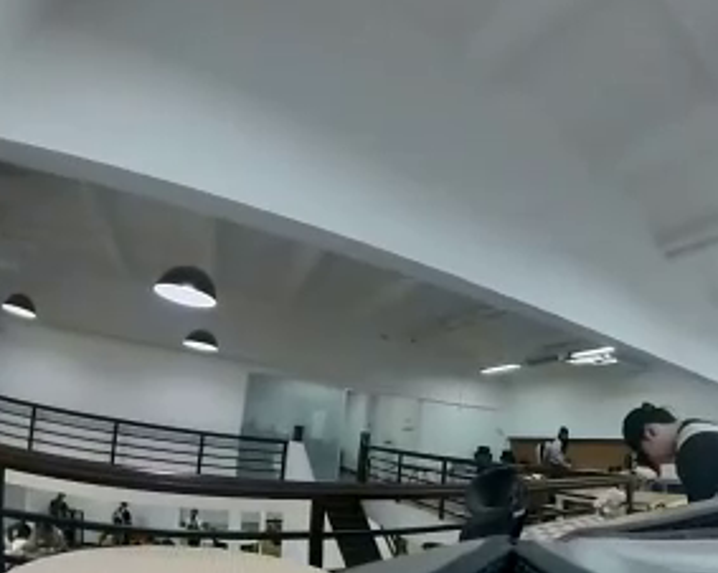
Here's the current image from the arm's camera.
> The point at (612,176) is how far from the camera? Tell me briefly.
Depth: 3.28 metres.
> Give the 3D distance separating the point at (374,69) and the point at (534,171). Answer in a sentence.
They're about 1.51 metres apart.
> Which sits closer to the camera, the point at (318,128) or the point at (671,168), in this frame? Answer in a sentence.
It's the point at (318,128).
> depth from camera for the point at (534,171)
Tell me briefly.
Roughly 3.01 metres from the viewpoint.
> How far apart are the point at (318,128) and the point at (615,168) in real space, point to point? Answer in a sentence.
The distance is about 2.84 metres.
